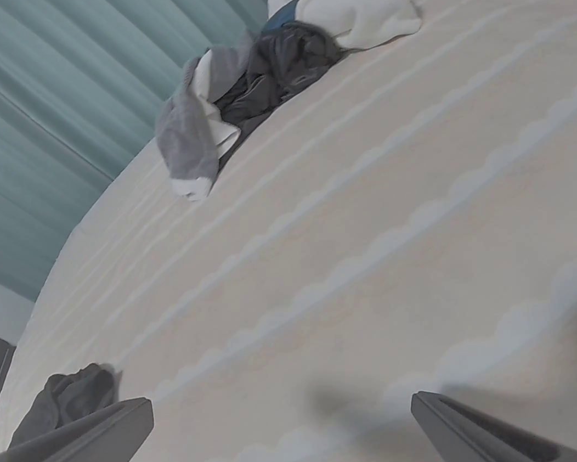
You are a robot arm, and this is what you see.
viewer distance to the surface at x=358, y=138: 9 in.
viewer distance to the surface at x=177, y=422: 7 in.
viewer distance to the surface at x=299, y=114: 13 in.
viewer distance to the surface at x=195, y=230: 13 in.
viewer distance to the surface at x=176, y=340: 9 in.
